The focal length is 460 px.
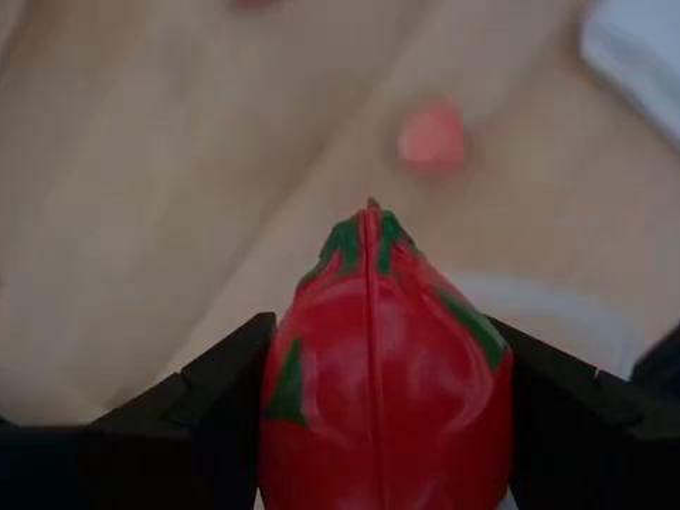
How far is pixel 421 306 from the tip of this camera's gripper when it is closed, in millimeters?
38

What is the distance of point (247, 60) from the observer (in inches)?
7.79

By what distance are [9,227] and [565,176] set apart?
0.269 metres

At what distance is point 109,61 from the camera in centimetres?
19.7

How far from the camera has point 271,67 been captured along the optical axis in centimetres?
19.9

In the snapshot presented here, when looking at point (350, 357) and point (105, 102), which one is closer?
point (350, 357)

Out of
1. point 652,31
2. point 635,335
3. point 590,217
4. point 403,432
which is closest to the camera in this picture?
point 403,432

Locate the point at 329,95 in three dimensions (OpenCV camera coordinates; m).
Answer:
(-0.005, -0.071, 0.203)

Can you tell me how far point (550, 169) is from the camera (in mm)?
216

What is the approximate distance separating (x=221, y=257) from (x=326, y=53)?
0.107 metres

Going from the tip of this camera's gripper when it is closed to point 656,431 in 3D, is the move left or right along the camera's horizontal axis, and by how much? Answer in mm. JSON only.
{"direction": "right", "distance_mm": 31}

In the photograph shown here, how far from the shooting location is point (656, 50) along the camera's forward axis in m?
0.186

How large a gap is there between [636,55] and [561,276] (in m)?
0.103

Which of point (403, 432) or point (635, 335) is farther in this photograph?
point (635, 335)

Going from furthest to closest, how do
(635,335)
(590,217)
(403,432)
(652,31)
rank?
(635,335), (590,217), (652,31), (403,432)

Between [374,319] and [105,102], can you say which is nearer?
[374,319]

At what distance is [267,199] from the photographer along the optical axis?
0.218 meters

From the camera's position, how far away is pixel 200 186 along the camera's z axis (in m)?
0.215

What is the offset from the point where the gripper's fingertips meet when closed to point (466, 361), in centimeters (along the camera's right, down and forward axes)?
(1.2, -0.3, -3.8)

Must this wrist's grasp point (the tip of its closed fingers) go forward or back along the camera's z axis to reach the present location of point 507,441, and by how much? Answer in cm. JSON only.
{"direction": "back", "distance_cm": 3.4}

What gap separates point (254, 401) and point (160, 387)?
19 mm

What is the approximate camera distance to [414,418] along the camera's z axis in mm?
67

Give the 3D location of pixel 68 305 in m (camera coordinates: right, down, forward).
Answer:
(-0.141, 0.026, 0.234)

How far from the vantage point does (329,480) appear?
0.223 ft

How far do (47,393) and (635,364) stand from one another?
32.5 centimetres

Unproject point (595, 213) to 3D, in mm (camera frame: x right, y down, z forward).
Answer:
(123, -20, 223)
